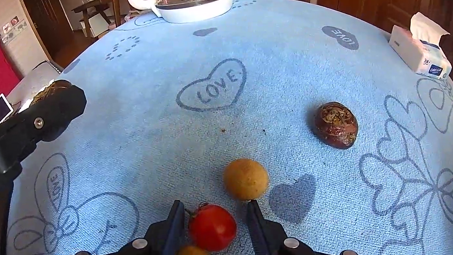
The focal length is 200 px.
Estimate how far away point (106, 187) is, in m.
0.15
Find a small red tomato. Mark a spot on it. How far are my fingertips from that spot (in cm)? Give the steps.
Where the fingertips would meet: pixel (215, 211), depth ≈ 12.9 cm
Small red tomato: pixel (213, 226), depth ≈ 10.4 cm
Forward = object depth - fingertip depth = 10.4 - 12.9 = -2.5 cm
Right of the fingertips ≈ -0.1 cm
Down from the fingertips ≈ 0.2 cm
Distance = sqrt(forward^2 + right^2 + down^2) = sqrt((-2.5)^2 + (-0.1)^2 + 0.2^2) = 2.5 cm
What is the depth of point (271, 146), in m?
0.15
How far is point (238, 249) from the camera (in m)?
0.11
